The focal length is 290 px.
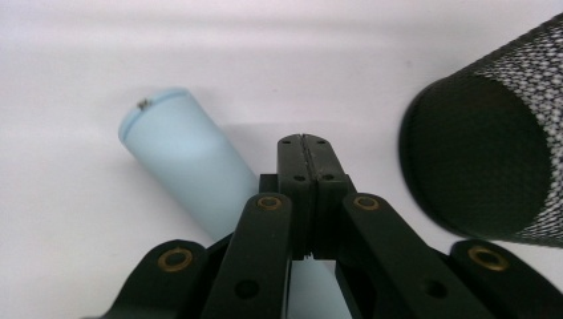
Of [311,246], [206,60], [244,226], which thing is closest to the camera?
[244,226]

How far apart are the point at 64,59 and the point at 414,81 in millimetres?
165

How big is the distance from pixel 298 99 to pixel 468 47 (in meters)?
0.104

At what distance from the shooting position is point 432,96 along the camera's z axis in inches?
5.48

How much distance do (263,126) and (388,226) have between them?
0.081m

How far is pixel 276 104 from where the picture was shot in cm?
13.5

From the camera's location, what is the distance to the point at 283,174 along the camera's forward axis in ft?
0.271

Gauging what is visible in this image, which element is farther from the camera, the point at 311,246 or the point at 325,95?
the point at 325,95

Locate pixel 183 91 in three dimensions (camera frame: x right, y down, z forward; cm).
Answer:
(-4.3, -3.0, 12.7)

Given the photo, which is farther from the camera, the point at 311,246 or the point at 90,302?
the point at 90,302

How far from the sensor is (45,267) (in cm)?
10.9

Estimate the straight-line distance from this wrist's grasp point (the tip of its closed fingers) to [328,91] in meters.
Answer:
0.048

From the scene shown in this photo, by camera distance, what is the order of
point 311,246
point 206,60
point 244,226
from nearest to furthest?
1. point 244,226
2. point 311,246
3. point 206,60

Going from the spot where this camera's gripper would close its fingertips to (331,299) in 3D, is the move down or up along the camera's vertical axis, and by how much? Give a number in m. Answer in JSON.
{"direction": "down", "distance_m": 0.051}

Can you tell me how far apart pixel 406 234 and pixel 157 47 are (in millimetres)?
126

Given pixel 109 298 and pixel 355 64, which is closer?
pixel 109 298

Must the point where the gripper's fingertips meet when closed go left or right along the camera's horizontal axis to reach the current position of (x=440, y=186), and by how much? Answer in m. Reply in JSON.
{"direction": "right", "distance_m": 0.062}

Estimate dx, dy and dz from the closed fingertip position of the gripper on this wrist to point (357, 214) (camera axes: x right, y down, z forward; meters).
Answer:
(0.008, 0.011, -0.044)

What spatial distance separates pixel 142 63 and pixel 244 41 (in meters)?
0.047

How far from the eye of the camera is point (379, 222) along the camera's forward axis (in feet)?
0.212

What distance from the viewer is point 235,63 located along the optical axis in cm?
13.5

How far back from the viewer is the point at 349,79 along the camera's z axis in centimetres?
14.4

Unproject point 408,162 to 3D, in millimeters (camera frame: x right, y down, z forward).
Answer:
(60, 1, 137)

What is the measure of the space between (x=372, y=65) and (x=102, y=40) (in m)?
0.127

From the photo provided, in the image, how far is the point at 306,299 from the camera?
0.342ft

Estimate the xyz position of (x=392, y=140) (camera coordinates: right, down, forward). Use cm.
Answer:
(5.5, -1.0, 14.3)

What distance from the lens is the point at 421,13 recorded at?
15.8 centimetres
